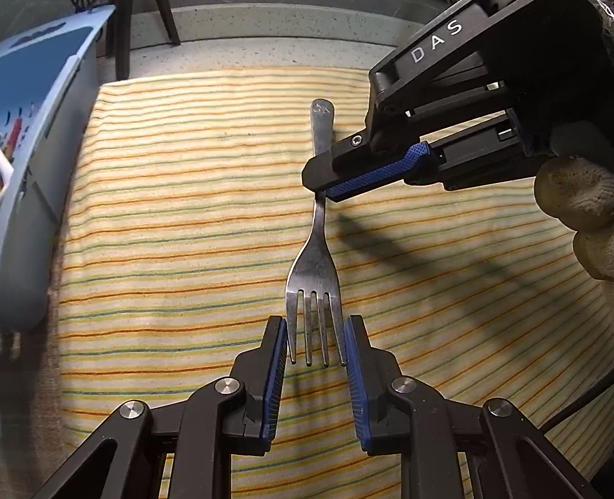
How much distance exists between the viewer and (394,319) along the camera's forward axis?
15.3cm

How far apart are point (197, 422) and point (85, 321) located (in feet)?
0.324

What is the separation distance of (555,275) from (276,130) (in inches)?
9.06

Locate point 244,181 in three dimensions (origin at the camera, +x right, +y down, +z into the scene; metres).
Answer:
(-0.036, -0.039, 0.180)

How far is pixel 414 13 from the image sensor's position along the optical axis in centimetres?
36.9

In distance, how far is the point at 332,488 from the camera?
0.105 metres

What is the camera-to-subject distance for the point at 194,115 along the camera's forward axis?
7.87 inches

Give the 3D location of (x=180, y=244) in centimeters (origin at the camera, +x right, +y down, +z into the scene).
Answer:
(-6.4, -0.2, 15.2)

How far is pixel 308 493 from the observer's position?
0.102m

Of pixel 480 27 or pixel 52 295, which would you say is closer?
pixel 480 27

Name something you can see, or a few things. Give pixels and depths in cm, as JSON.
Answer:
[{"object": "striped cloth", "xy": [197, 220], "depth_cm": 16.1}, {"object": "steel fork", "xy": [316, 256], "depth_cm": 15.0}, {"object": "speckled counter", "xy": [270, 34], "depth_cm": 35.4}]

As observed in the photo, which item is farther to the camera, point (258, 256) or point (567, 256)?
point (567, 256)

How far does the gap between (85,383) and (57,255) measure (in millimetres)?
77

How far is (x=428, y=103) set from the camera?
9.6 centimetres

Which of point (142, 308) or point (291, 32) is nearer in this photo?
point (142, 308)

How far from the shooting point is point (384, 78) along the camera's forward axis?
0.096m

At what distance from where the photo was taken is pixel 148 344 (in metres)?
0.123

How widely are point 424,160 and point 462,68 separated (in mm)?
56
